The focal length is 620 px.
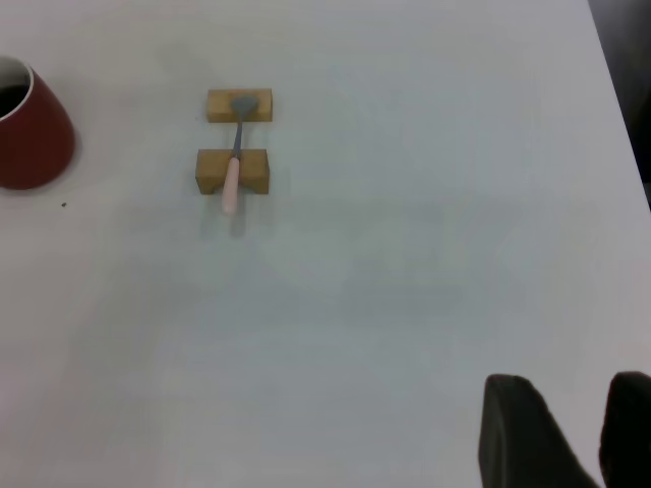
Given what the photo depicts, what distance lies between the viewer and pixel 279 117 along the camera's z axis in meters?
0.601

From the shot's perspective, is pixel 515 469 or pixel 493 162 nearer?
pixel 515 469

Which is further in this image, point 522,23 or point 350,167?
point 522,23

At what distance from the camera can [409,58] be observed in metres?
0.640

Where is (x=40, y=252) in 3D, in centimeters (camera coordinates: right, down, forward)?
(-23.6, 0.3, 52.6)

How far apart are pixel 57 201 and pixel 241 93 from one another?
198mm

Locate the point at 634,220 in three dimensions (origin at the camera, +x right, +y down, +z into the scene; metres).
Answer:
(0.271, -0.026, 0.540)

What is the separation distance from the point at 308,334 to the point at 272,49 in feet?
1.057

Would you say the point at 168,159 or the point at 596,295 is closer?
the point at 596,295

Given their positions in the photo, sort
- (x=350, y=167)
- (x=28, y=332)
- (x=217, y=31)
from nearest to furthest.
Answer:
(x=28, y=332)
(x=350, y=167)
(x=217, y=31)

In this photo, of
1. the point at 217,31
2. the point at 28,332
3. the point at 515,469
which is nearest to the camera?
the point at 515,469

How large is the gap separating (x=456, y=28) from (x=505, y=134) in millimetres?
147

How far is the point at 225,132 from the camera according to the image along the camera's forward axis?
1.941ft

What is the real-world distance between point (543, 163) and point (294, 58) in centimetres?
26.9

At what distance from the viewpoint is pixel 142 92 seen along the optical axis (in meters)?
0.618

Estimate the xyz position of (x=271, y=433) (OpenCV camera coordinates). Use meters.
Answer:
(-0.036, 0.133, 0.449)

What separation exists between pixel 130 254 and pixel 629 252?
1.374 feet

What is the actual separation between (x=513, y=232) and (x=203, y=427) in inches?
11.82

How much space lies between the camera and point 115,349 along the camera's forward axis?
48.3 cm

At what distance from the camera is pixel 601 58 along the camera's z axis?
638 millimetres

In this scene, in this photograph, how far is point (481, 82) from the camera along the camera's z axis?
62.2cm

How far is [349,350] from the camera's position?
481 mm

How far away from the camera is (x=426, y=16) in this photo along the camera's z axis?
2.197ft
